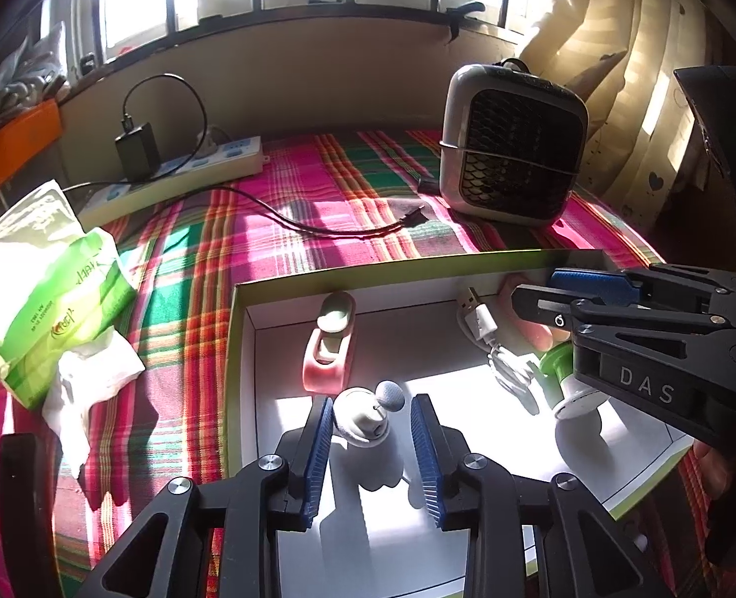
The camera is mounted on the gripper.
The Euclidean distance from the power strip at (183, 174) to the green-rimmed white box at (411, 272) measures 28.7 centimetres.
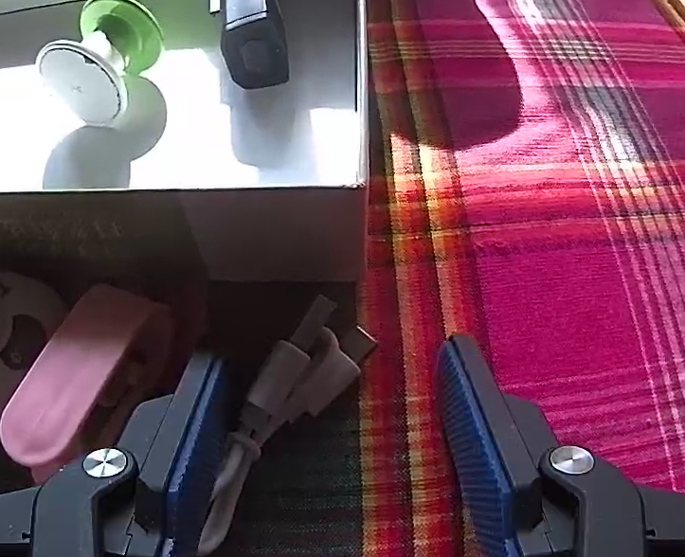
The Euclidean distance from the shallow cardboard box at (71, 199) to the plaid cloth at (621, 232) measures 14.0 centimetres.
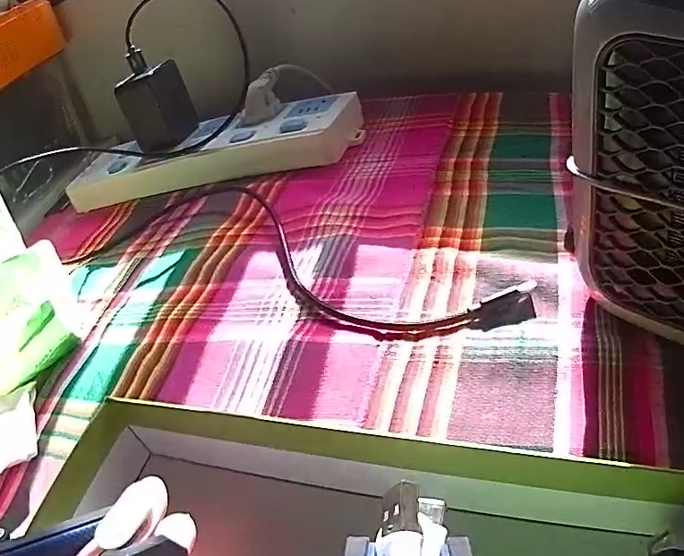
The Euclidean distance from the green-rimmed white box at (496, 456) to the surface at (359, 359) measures 9.4 centimetres.
